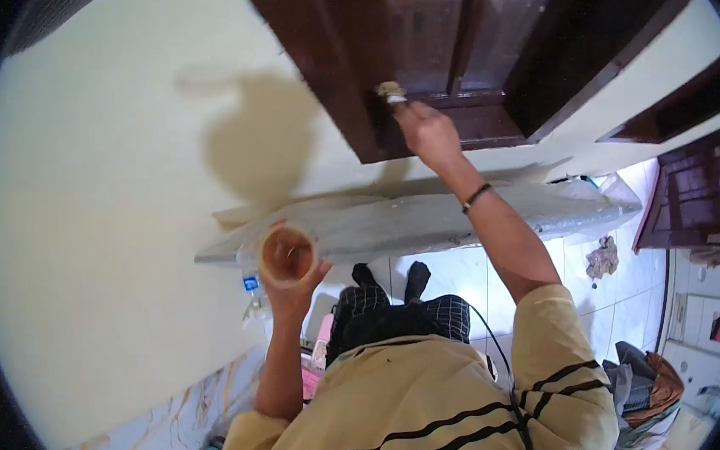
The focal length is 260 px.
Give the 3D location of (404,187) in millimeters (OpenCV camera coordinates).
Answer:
(143, -121, 829)

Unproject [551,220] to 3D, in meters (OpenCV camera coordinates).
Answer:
(0.404, -0.005, 0.445)

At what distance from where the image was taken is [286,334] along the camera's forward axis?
1.058 feet

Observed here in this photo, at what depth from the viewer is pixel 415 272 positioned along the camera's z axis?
3.986 ft

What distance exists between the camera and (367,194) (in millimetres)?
820

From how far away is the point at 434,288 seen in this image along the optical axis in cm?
117.7

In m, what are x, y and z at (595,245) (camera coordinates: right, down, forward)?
(1.270, 0.126, 0.979)

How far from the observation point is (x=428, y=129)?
339 millimetres

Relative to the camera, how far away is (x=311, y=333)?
4.016ft

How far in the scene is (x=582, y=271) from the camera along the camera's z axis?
40.05 inches

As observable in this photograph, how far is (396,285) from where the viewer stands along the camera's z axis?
122.0 centimetres

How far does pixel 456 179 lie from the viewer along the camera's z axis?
0.36 meters
